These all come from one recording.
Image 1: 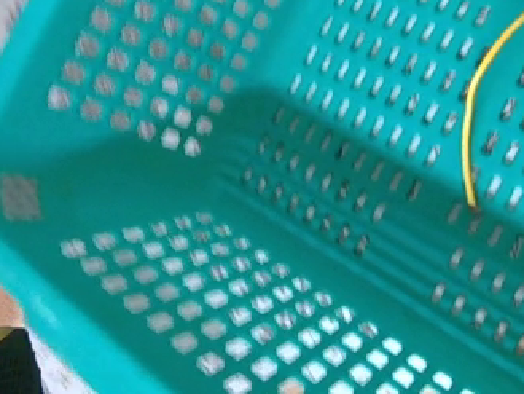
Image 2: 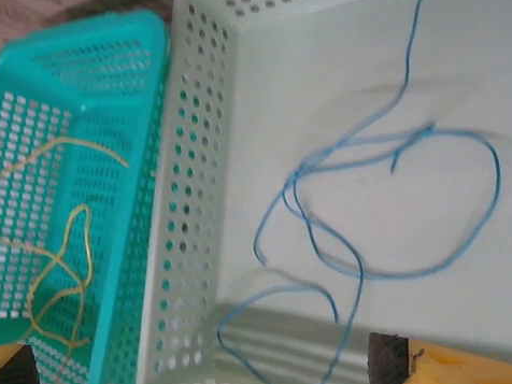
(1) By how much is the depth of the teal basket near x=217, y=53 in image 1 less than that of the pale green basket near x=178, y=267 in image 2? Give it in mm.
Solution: 54 millimeters.
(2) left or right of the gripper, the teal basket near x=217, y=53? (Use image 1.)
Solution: Left.
